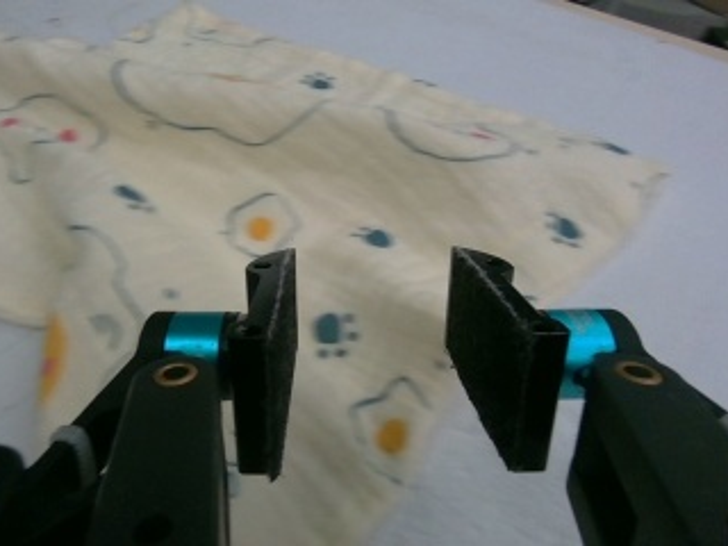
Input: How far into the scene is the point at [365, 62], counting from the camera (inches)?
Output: about 11.1 inches
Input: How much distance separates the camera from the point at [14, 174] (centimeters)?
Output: about 19.6 centimeters
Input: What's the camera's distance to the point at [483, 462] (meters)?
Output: about 0.143 meters
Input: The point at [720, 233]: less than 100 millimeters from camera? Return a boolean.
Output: false
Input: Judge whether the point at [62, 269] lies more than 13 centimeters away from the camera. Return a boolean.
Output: true
